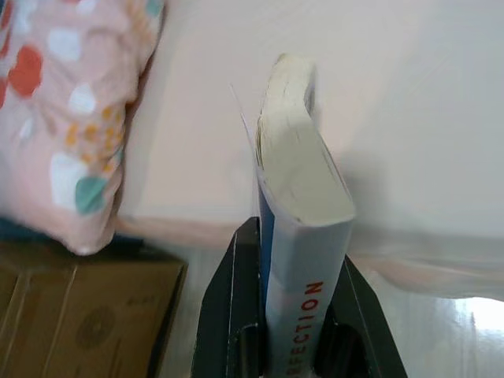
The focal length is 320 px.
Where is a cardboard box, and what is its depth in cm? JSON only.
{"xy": [116, 294], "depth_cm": 77.8}
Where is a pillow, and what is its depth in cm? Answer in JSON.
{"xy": [74, 55], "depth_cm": 40.1}
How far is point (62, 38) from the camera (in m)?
0.409
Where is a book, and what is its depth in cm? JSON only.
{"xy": [305, 201], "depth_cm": 5.7}
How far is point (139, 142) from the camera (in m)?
0.440
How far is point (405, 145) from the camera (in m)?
0.264
